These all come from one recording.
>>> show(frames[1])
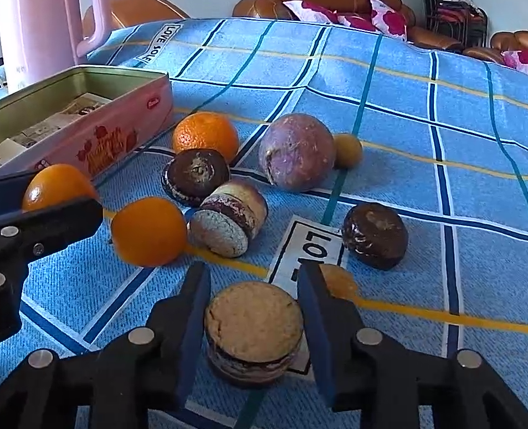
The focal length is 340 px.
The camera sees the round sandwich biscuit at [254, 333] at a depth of 11 centimeters.
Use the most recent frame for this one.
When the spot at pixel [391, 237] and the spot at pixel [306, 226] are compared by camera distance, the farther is the spot at pixel [306, 226].
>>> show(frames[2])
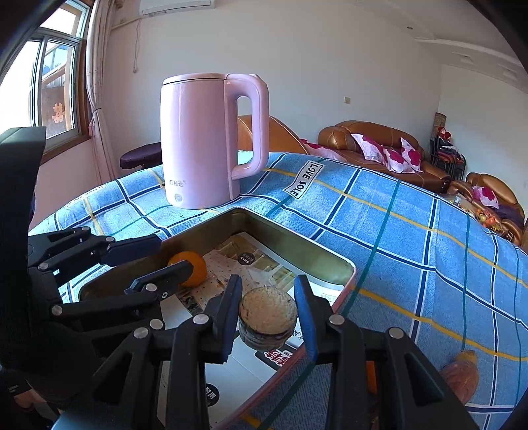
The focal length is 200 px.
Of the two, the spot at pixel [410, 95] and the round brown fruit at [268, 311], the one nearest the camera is the round brown fruit at [268, 311].
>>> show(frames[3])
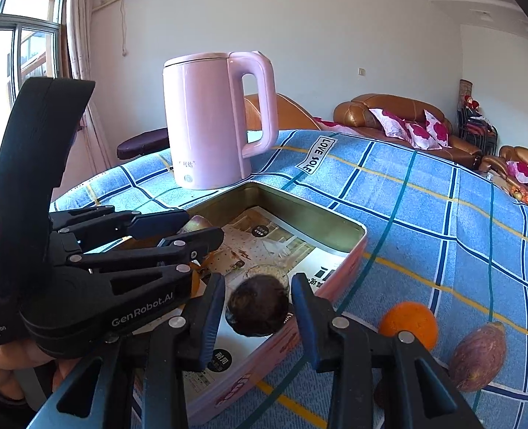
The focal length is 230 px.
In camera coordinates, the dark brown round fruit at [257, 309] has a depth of 9 centimeters.
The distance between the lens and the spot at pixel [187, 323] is 7 centimeters.
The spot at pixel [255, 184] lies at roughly 26 centimeters from the camera.
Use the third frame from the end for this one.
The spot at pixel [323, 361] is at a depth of 8 centimeters.
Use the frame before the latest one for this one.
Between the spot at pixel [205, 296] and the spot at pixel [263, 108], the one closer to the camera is the spot at pixel [205, 296].
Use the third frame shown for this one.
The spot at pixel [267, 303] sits 10 centimeters from the camera.
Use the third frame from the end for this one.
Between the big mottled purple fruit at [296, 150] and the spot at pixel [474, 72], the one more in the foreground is the big mottled purple fruit at [296, 150].
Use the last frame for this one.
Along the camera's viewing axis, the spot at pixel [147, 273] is 9 centimeters out.
